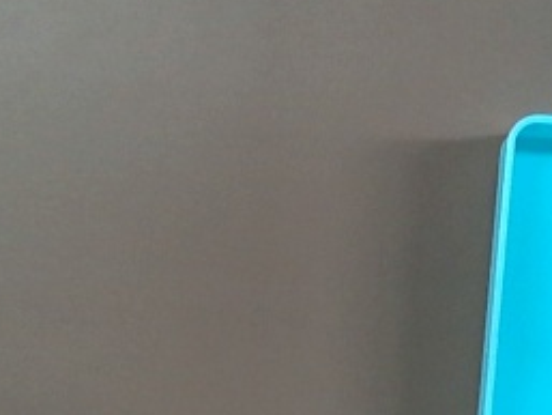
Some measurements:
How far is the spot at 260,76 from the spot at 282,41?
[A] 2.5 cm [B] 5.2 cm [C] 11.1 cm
[A]
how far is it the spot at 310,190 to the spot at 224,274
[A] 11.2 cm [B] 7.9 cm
[B]
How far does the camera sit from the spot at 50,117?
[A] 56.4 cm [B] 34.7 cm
[A]
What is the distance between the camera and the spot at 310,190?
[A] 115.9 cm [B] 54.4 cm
[B]
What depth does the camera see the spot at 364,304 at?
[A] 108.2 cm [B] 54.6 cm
[B]
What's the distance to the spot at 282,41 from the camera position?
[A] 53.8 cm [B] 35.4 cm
[A]
